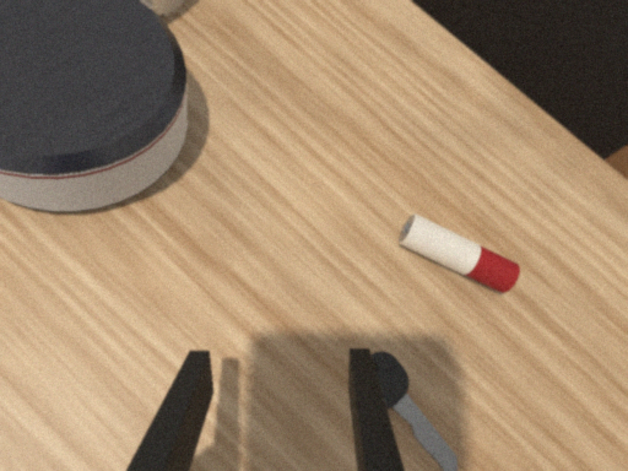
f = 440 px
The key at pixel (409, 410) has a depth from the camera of 6.4 in.
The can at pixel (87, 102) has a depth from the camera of 5.6 in.
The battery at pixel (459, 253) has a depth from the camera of 7.2 in.
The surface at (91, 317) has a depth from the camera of 5.9 in.
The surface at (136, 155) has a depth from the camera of 5.8 in.
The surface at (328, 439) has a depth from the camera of 6.1 in.
